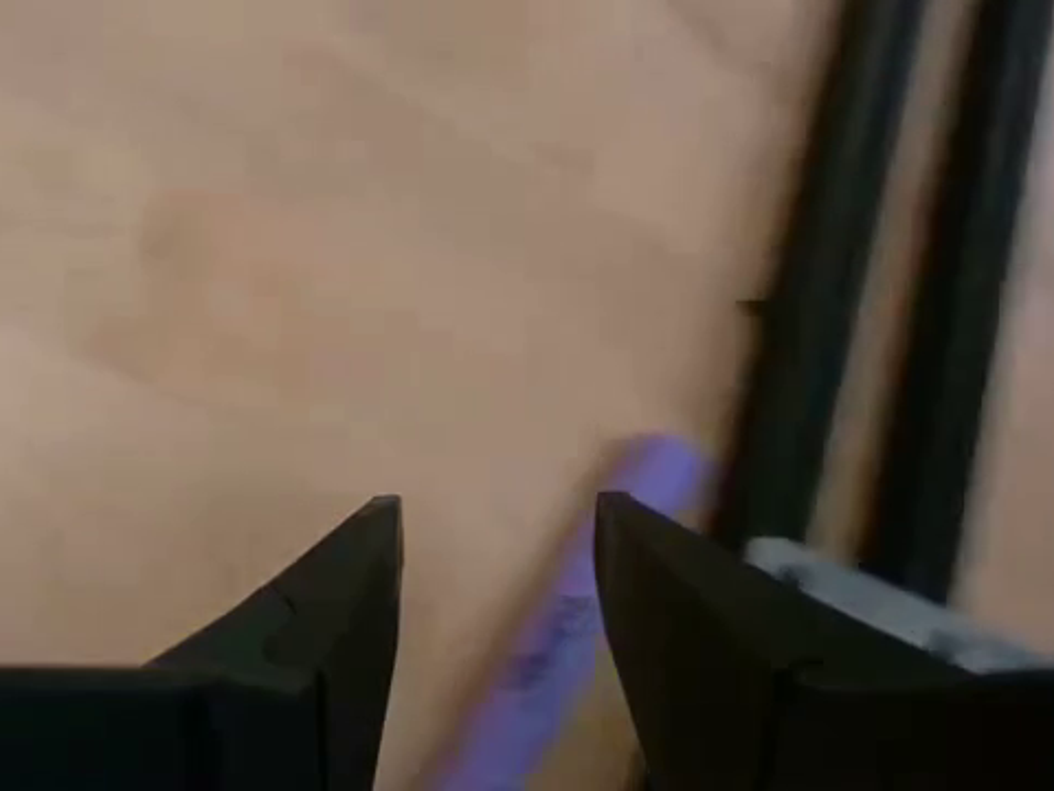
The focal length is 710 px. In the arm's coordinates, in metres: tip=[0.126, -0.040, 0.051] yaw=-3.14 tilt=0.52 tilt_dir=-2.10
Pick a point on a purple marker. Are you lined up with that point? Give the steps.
Purple marker: pixel (510, 732)
Where the gripper would land: (397, 498)
Error right in the image ≈ 0.022 m
Error up in the image ≈ -0.051 m
Image right, in the arm's axes = (cos(yaw), sin(yaw)) = (cos(-3.14), sin(-3.14)) = (-1.000, -0.002)
Image up, in the arm's axes = (-sin(yaw), cos(yaw)) = (0.002, -1.000)
Move = error right · image right + error up · image up = 0.022 · (-1.000, -0.002) + (-0.051) · (0.002, -1.000) = (-0.022, 0.051) m
New position = tip + move = (0.126, -0.040) + (-0.022, 0.051) = (0.104, 0.011) m
Distance to move = √((-0.022)² + 0.051²) = 0.056 m
Lined up (within 0.02 m)? 0.056 ≥ 0.02, so no
